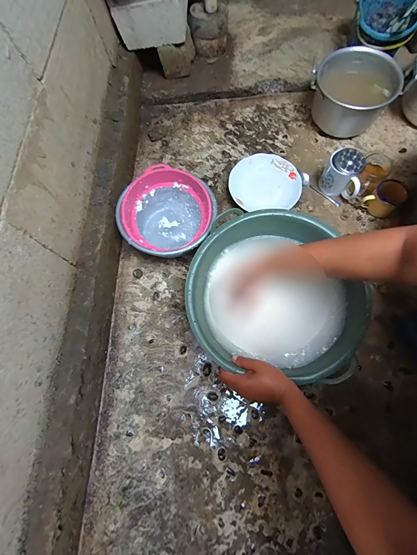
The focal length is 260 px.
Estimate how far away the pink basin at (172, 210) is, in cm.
65.2
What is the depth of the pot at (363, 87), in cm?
73.6
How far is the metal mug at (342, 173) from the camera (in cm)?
68.6
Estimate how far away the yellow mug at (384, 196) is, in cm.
67.5
